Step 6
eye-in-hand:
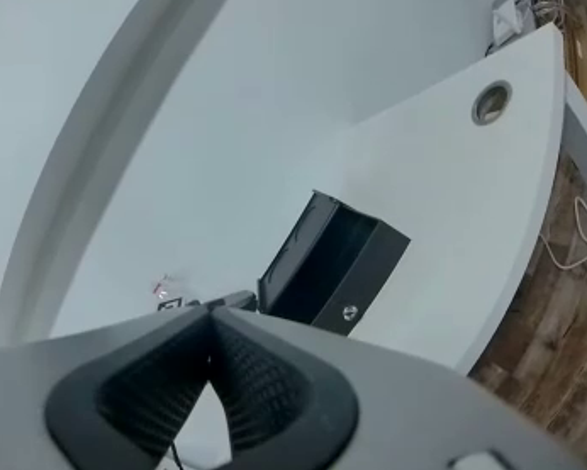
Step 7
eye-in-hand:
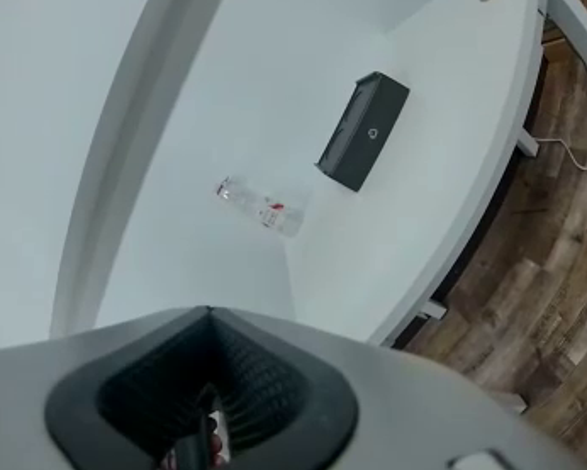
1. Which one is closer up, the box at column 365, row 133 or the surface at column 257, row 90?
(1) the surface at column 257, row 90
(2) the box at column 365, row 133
(2)
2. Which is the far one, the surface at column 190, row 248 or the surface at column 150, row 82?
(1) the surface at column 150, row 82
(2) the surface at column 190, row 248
(2)
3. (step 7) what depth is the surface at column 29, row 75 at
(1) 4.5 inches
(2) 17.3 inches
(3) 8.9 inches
(2)
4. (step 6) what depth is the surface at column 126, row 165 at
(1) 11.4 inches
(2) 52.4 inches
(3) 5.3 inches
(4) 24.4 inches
(4)
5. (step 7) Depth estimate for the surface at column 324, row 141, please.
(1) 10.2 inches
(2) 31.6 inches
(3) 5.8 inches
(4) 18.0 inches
(2)
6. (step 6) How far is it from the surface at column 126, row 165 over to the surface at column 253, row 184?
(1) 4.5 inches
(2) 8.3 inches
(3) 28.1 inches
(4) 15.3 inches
(4)
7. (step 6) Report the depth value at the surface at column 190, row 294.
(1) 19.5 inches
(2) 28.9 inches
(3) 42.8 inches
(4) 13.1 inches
(2)
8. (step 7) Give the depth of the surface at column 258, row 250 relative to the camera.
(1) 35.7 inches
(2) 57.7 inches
(1)
